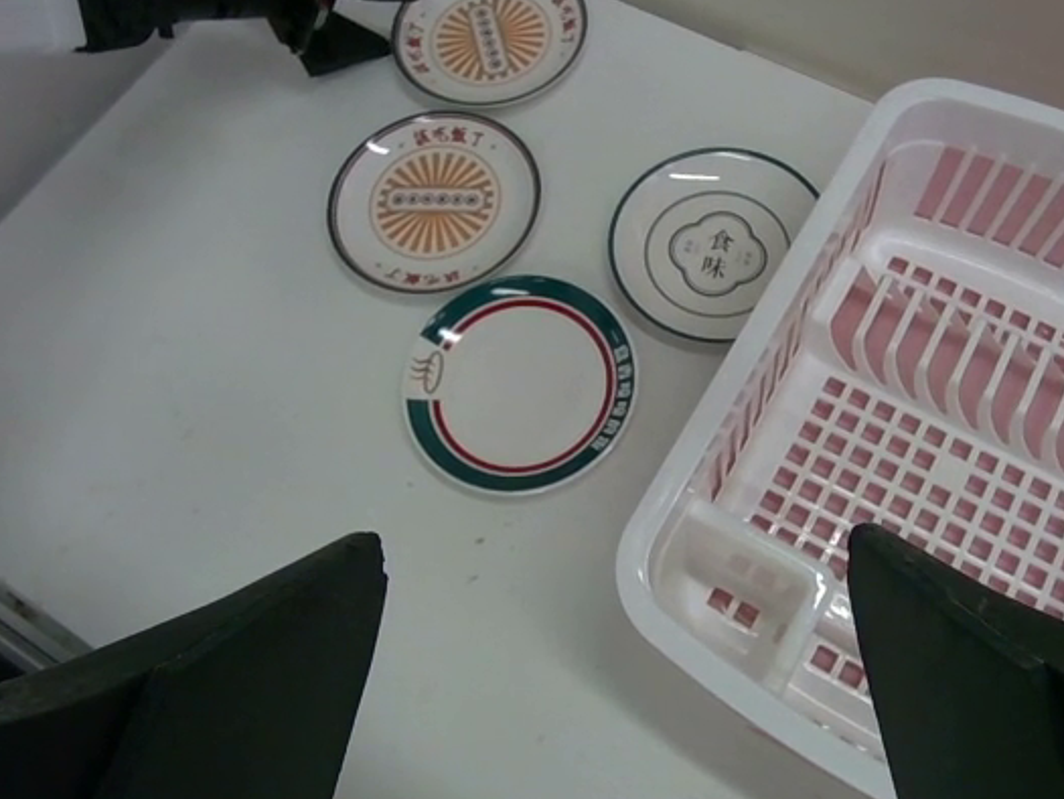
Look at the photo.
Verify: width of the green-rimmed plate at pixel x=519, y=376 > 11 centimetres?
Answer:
Yes
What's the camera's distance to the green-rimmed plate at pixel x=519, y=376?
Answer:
It's roughly 24.2 inches from the lens.
